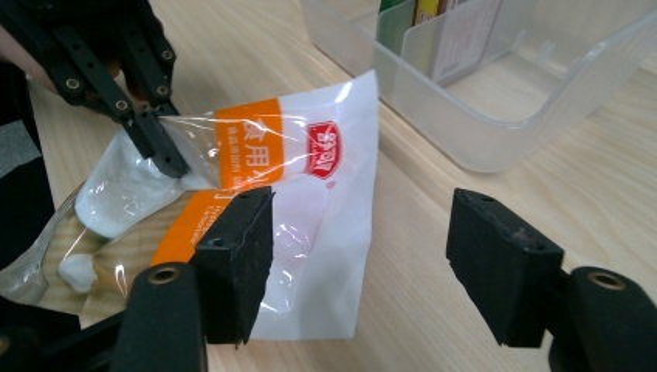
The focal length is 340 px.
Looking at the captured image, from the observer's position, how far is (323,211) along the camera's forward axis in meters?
0.193

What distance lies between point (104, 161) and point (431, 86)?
195mm

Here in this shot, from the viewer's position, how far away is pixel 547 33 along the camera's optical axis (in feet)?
0.827

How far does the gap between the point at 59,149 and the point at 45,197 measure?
0.305 feet

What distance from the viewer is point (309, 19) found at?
28.0 cm

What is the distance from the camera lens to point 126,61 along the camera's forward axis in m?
0.193

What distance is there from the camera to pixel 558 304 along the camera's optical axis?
6.7 cm

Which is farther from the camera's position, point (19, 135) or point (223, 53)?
point (19, 135)

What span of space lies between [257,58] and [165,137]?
148 millimetres

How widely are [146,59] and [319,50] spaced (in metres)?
0.156

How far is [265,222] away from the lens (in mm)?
92

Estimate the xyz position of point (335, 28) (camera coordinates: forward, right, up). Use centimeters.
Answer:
(24.5, 0.5, 11.5)

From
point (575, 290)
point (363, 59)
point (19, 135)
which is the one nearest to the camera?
point (575, 290)

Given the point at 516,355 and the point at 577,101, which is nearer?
the point at 516,355

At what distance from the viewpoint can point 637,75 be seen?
9.95 inches

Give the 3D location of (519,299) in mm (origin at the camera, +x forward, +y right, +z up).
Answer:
(71, 41, -24)

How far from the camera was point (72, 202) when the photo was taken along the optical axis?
0.638ft

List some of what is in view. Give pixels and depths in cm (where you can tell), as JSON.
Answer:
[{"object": "clear plastic bin", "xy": [496, 117]}, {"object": "orange-and-white bag", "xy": [295, 202], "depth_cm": 18.8}]
